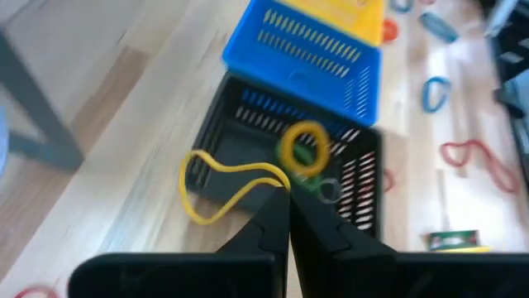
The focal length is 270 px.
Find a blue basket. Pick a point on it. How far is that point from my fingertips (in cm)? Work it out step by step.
Where the fingertips would meet: pixel (291, 198), depth ~ 11.0 cm
Blue basket: pixel (287, 50), depth ~ 32.7 cm
Forward = object depth - fingertip depth = 32.7 - 11.0 = 21.7 cm
Right of the fingertips ~ 1.6 cm
Down from the fingertips ~ -14.2 cm
Distance = sqrt(forward**2 + right**2 + down**2) = sqrt(21.7**2 + 1.6**2 + (-14.2)**2) = 26.0 cm
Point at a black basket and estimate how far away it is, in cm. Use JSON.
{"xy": [252, 112], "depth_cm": 25.9}
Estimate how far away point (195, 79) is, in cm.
28.2
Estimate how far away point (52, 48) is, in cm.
25.1
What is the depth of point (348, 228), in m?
0.07
